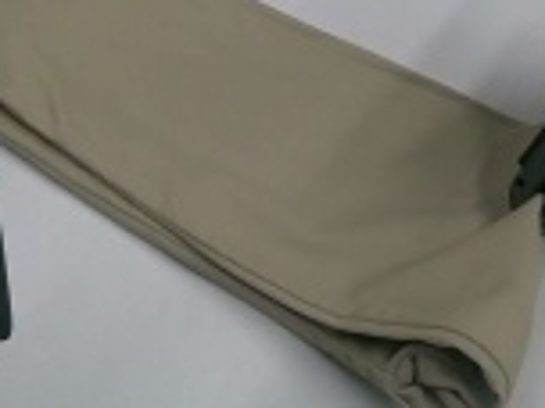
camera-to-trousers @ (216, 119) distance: 34.9 cm
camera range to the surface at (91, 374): 26.4 cm
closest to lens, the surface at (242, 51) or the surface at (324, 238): the surface at (324, 238)
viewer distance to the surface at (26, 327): 27.3 cm
